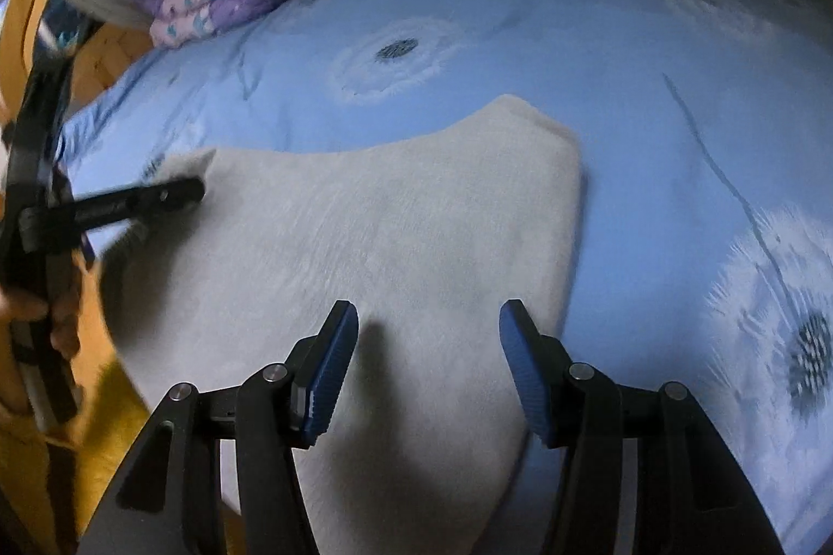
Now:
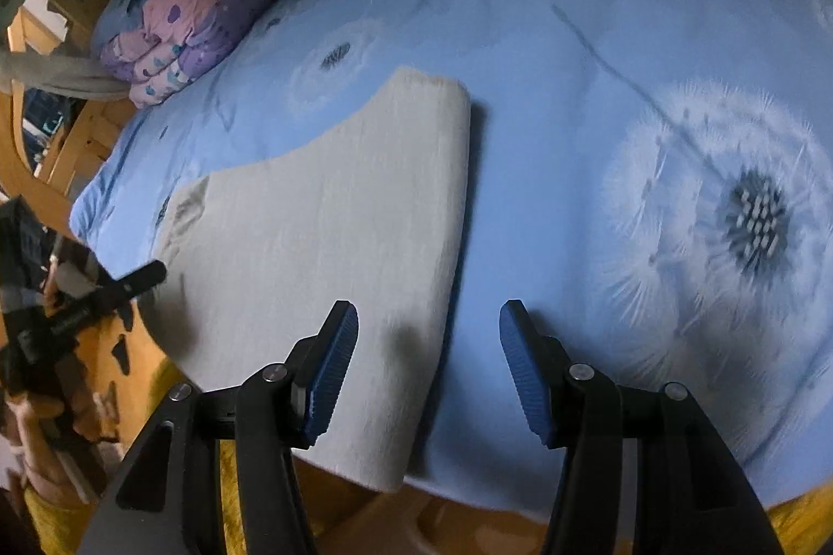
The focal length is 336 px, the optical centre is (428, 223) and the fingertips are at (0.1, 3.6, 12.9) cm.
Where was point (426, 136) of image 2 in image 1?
[536, 193]
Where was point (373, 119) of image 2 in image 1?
[460, 147]
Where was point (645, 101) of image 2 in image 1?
[746, 213]
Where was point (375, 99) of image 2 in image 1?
[466, 124]
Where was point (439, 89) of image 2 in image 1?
[556, 138]
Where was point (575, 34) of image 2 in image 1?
[683, 113]
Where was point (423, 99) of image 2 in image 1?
[535, 144]
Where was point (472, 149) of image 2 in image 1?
[579, 221]
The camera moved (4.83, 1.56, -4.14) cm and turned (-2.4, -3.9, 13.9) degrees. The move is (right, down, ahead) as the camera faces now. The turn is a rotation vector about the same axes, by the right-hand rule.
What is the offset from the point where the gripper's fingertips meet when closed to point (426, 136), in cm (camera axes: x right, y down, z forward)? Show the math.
Match in image 1: (536, 193)
Lens distortion: small
Without the rotation = (536, 193) rotated by (2.4, 3.9, -13.9) degrees = (550, 149)
Shift in x = 550 - 426 = 124 px
Pixels from centre = 550 - 428 = 122 px
Depth = (focal length * move right - pixels from centre * move ahead) / shift = (336 * 4.83 - 122 * (-4.14)) / 124 = (1622.88 - (-505.08)) / 124 = 2127.96 / 124 = 17.2 cm
Right of the camera = (x - centre x) * depth / focal length = (426 - 428) * 17.2 / 336 = -0.1 cm
Down from the camera = (y - centre y) * depth / focal length = (136 - 223) * 17.2 / 336 = -4.5 cm
Offset = (right, down, depth) - fingertips = (-0.1, -4.5, 17.2) - (0.1, 3.6, 12.9) = (-0.2, -8.1, 4.3) cm
If I closed now, would that point be between the fingertips? no
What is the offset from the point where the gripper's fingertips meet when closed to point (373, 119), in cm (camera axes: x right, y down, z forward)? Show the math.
Match in image 1: (460, 147)
Lens distortion: small
Without the rotation = (460, 147) rotated by (2.4, 3.9, -13.9) degrees = (462, 123)
Shift in x = 462 - 373 = 89 px
Pixels from centre = 462 - 428 = 34 px
Depth = (focal length * move right - pixels from centre * move ahead) / shift = (336 * 4.83 - 34 * (-4.14)) / 89 = (1622.88 - (-140.76)) / 89 = 1763.64 / 89 = 19.8 cm
Right of the camera ≈ -3.4 cm
Down from the camera ≈ -6.4 cm
Offset = (right, down, depth) - fingertips = (-3.4, -6.4, 19.8) - (0.1, 3.6, 12.9) = (-3.5, -10.0, 6.9) cm
If I closed now, would that point be between the fingertips? no
